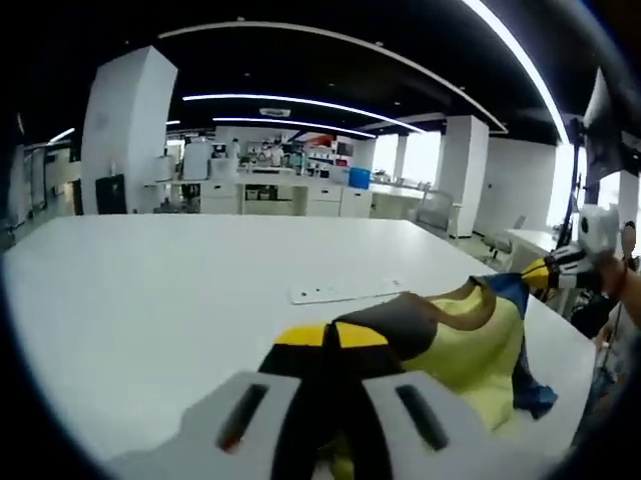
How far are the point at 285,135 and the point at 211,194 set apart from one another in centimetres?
439.0

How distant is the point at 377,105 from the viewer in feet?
14.25

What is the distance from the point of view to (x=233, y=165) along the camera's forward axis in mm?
2004

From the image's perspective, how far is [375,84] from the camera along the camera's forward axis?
10.858 ft

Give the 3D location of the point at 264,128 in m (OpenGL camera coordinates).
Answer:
(-1.858, 3.118, -5.374)

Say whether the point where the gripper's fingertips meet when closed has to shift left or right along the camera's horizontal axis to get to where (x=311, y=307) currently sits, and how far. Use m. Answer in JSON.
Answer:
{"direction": "left", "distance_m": 0.030}

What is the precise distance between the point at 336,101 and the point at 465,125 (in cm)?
305.1

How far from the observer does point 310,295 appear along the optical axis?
1.388 feet

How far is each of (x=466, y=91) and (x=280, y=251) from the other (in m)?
4.17

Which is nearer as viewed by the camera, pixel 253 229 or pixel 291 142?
pixel 253 229

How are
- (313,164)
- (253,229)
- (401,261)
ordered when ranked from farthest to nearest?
(313,164), (253,229), (401,261)

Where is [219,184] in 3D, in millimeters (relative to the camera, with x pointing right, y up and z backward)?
(-1140, 536, -1954)

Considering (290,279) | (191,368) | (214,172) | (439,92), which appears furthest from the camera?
(439,92)

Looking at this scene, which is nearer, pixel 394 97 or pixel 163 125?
pixel 163 125

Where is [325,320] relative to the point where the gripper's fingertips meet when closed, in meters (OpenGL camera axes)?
(-0.004, -0.102, -0.234)

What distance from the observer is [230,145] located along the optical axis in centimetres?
487.4

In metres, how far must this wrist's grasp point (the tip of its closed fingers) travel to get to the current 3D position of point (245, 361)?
0.21

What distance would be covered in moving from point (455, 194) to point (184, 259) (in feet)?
14.54

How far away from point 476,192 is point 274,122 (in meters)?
5.41

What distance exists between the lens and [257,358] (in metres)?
0.25

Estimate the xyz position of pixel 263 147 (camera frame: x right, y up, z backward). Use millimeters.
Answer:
(-1836, 2496, -5406)

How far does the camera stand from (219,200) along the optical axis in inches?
78.77

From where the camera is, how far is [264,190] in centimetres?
452.8

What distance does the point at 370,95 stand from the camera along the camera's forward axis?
386.2 centimetres

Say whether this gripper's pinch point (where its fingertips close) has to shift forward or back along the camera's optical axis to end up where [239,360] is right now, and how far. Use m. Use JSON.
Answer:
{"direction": "forward", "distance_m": 0.118}

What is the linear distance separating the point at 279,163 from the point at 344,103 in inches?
91.05

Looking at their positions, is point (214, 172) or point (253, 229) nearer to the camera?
point (253, 229)
